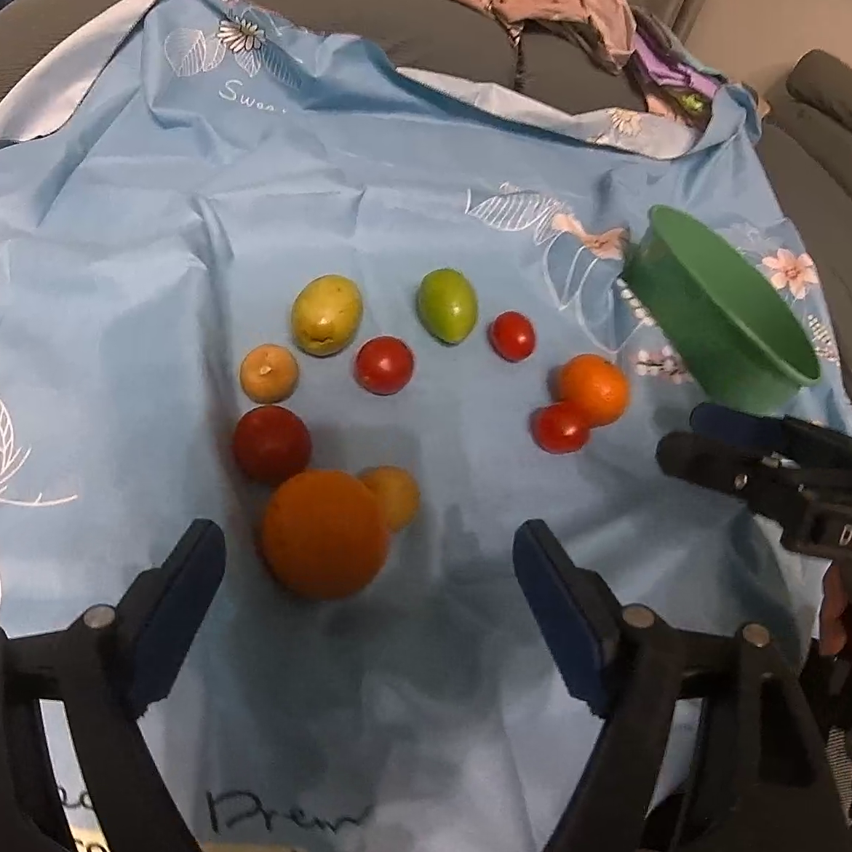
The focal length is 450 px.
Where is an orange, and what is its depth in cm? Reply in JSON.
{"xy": [324, 532], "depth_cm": 13.6}
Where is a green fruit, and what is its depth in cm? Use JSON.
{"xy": [445, 302], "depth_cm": 23.5}
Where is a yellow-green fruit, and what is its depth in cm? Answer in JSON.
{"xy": [328, 308], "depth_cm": 20.8}
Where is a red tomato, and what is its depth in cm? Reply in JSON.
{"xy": [384, 361], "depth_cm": 20.7}
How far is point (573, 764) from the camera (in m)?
0.120
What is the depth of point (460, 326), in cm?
23.6
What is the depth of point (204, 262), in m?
0.209
